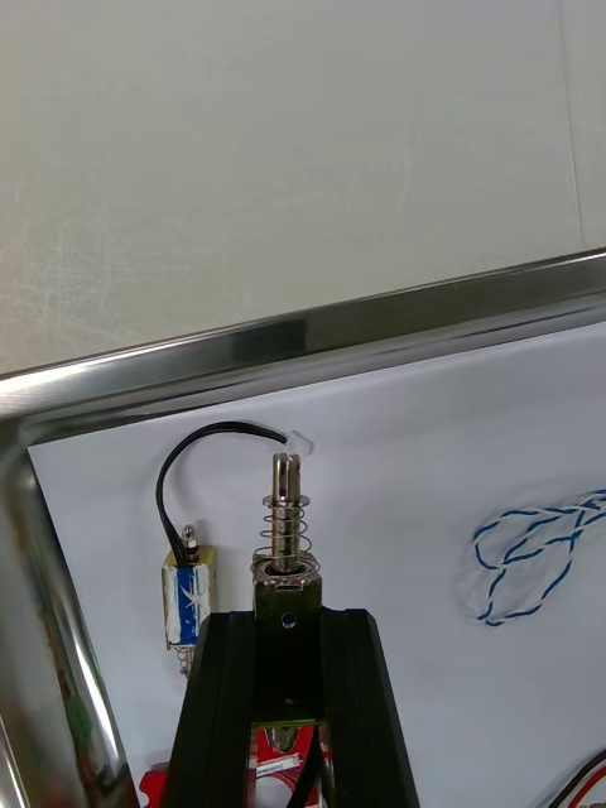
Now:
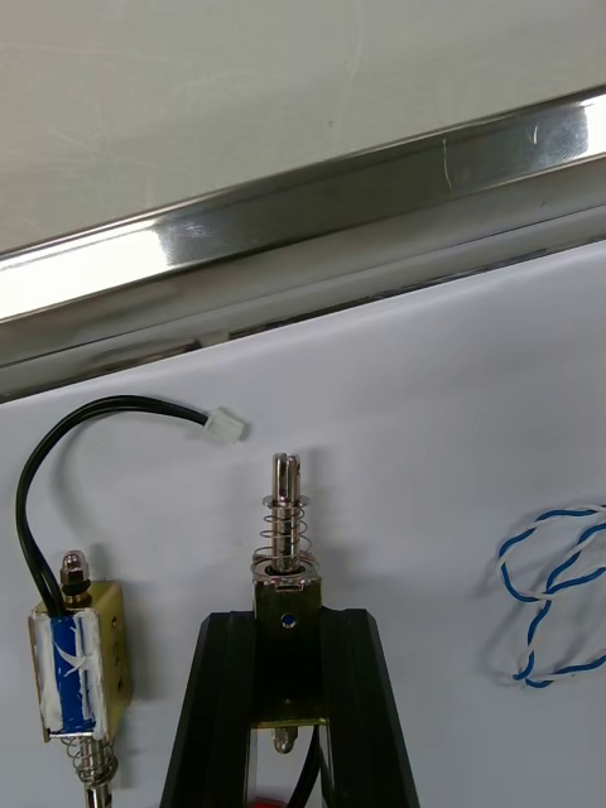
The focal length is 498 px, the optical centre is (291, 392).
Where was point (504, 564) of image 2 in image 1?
[477, 545]
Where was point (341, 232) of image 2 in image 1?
[394, 337]
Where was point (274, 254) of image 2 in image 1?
[352, 347]
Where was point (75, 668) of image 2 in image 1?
[192, 602]
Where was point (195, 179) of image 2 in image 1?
[284, 272]
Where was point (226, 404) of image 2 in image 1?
[297, 429]
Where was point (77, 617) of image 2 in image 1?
[195, 569]
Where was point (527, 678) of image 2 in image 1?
[486, 619]
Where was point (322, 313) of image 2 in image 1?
[367, 371]
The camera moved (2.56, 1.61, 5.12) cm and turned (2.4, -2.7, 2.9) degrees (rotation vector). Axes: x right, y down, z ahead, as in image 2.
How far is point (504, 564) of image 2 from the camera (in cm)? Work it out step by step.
In image 1: (477, 545)
Lens distortion: small
Corrected for the turn = (477, 545) rotated by (-2.4, 2.7, -2.9) degrees = (515, 561)
Shift in x = 515 - 504 = 11 px
Pixels from centre = 515 - 291 = 224 px
Depth = (focal length × move right - pixels from centre × move ahead) / shift = (498 × 2.56 - 224 × 5.12) / 11 = (1274.88 - 1146.88) / 11 = 128 / 11 = 11.6 cm
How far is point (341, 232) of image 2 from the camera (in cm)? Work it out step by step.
In image 1: (394, 337)
Lens distortion: small
Corrected for the turn = (394, 337) rotated by (-2.4, 2.7, -2.9) degrees = (416, 352)
Shift in y = 352 - 232 = 120 px
Pixels from centre = 352 - 392 = -40 px
Depth = (focal length × move down - pixels from centre × move ahead) / shift = (498 × 1.61 - (-40) × 5.12) / 120 = (801.78 - (-204.8)) / 120 = 1006.58 / 120 = 8.4 cm
